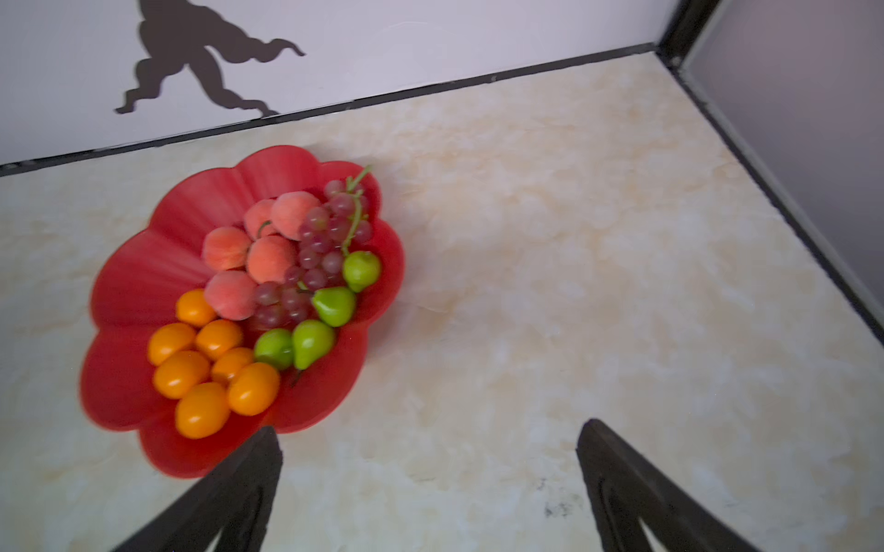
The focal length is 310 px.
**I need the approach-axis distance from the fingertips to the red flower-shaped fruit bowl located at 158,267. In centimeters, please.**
19

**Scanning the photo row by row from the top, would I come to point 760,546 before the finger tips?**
no

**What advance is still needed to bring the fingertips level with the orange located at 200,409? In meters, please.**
0.08

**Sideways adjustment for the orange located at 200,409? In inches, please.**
left: 6

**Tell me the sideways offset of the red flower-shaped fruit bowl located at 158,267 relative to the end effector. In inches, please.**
left: 10

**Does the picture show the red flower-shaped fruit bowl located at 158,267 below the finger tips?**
no

